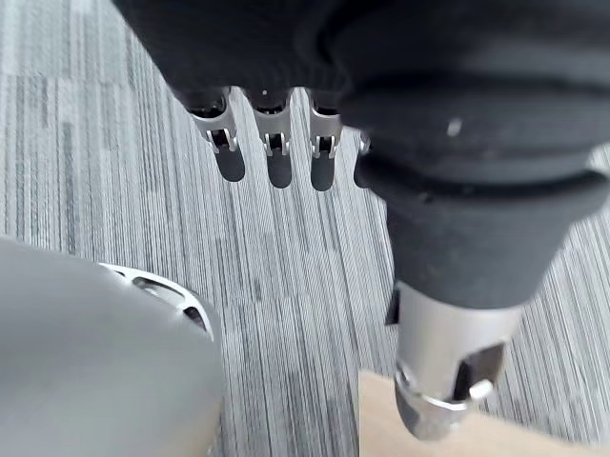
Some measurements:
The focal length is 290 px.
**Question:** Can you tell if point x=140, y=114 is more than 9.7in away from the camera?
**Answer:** yes

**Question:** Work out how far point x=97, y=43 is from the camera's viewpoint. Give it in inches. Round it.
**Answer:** approximately 23in

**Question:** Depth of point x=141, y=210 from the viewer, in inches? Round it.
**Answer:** approximately 22in

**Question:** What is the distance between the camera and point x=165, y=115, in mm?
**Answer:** approximately 610mm

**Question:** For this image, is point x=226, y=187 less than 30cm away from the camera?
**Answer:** no

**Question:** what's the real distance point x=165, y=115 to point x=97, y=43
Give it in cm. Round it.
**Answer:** approximately 18cm

